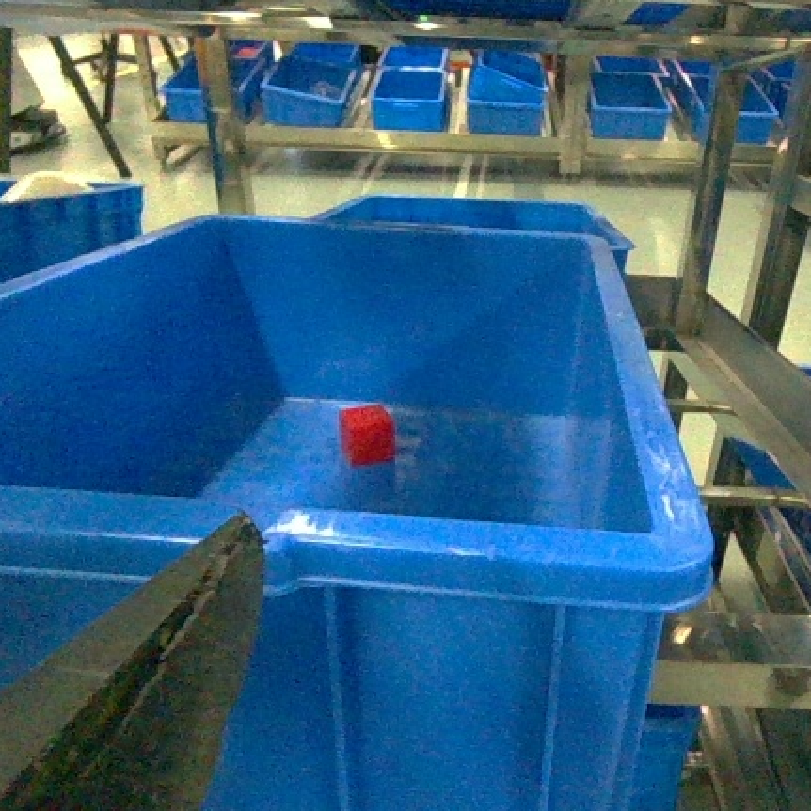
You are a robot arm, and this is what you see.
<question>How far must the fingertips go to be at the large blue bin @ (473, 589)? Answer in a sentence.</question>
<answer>From the end effector fingertips to the large blue bin @ (473, 589) it is 10.9 centimeters.</answer>
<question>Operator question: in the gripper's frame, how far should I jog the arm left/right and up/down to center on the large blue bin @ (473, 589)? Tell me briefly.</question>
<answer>It's 2.1 centimeters to the left and 8.1 centimeters down.</answer>
